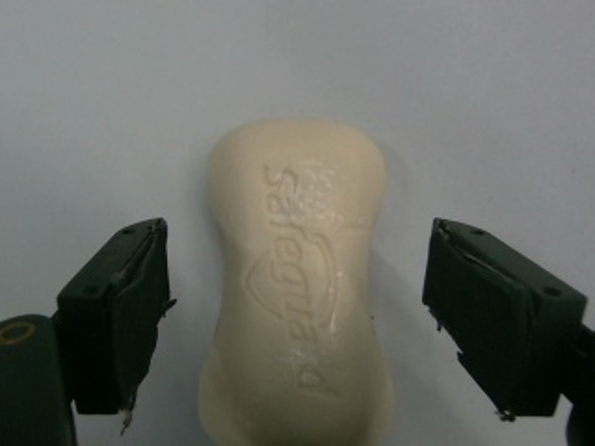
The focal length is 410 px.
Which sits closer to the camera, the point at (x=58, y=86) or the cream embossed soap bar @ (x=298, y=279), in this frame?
cream embossed soap bar @ (x=298, y=279)
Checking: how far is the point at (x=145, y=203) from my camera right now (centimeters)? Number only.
13.3
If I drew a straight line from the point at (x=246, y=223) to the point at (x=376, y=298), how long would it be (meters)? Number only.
0.053
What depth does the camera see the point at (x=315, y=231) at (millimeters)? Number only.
104
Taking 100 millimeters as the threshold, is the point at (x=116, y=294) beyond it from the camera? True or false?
False.
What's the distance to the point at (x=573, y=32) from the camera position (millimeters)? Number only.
151
